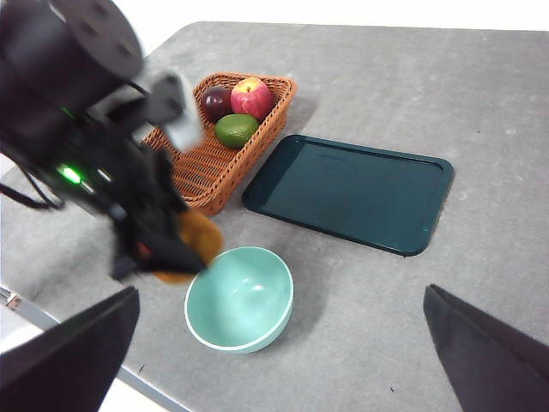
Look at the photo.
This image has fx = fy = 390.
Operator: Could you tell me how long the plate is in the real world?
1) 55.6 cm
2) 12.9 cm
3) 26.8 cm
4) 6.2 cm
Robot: 3
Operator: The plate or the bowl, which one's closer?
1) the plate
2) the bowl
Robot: 2
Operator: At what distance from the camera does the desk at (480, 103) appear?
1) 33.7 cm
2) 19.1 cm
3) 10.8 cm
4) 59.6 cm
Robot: 4
